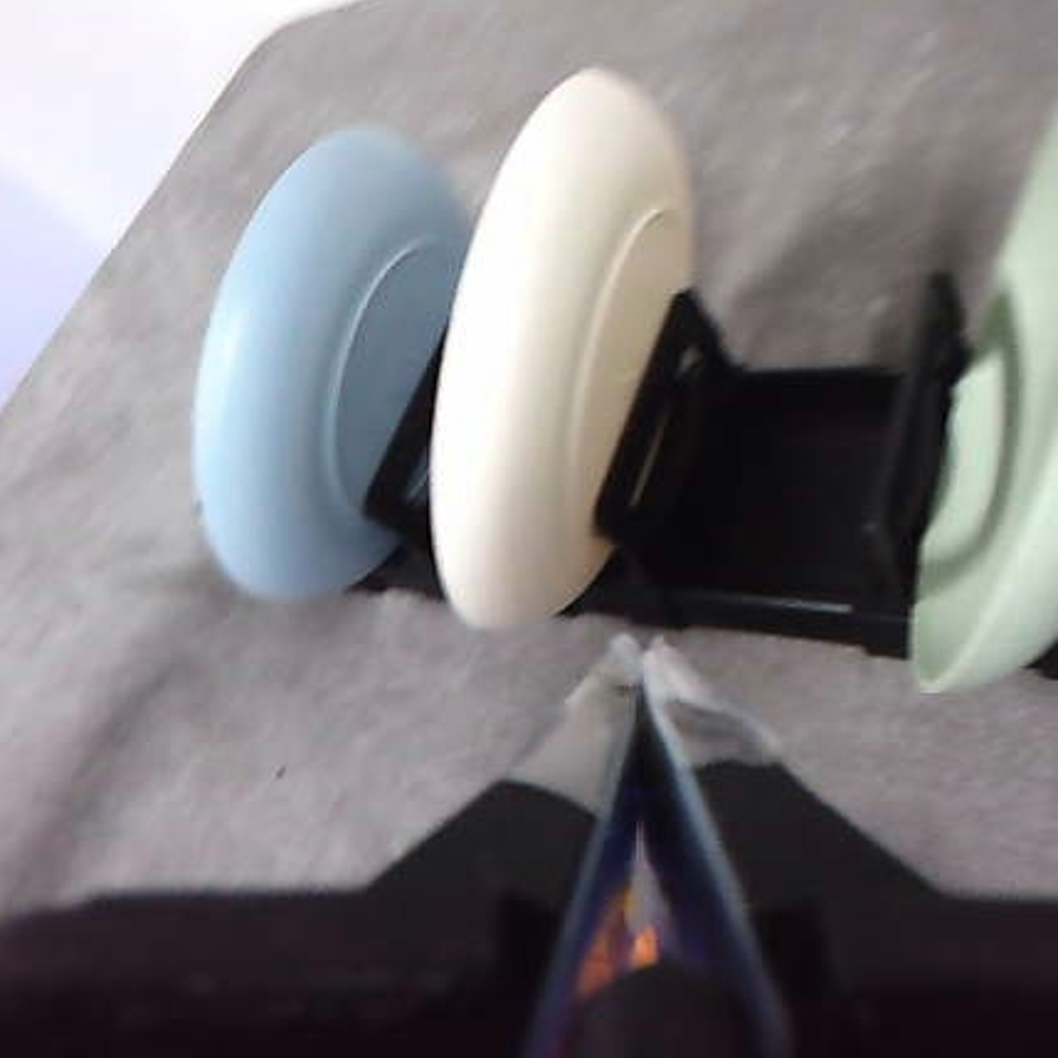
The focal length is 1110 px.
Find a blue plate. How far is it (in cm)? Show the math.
Location: (336, 294)
Edge pixels: (263, 596), (374, 130)
Apparent size = sqrt((374 - 263)^2 + (596 - 130)^2) = 479 px
Physical size: about 18.4 cm
Distance from the camera = focal length * physical size / apparent size = 1110 * 18.4 / 479 = 42.6 cm
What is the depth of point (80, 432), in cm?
77.0
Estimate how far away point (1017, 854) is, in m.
0.331
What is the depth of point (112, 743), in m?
0.567
